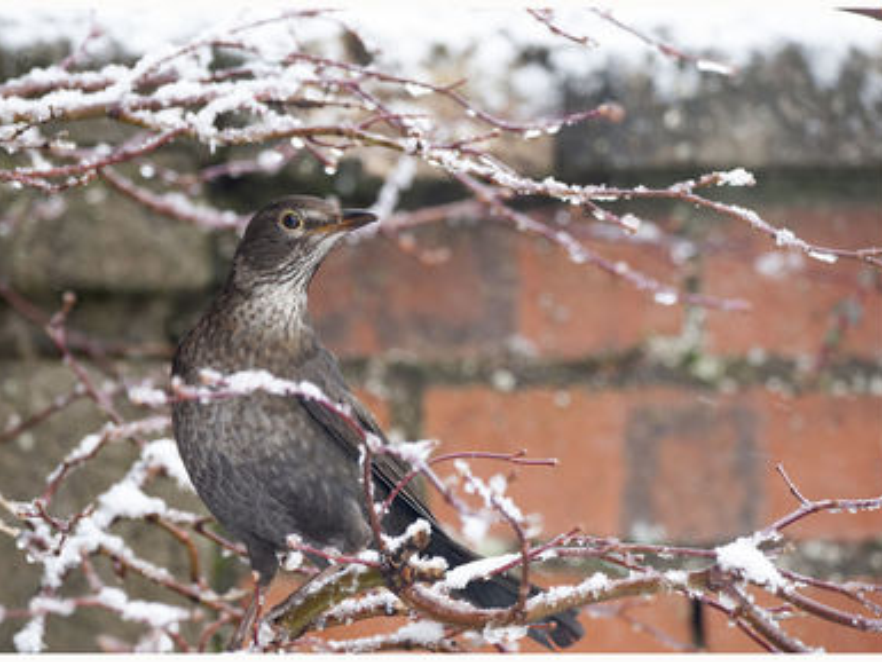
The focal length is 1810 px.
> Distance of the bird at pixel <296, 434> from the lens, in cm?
63.7
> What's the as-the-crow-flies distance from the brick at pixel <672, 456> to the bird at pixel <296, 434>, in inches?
12.0
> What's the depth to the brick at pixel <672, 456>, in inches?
34.8
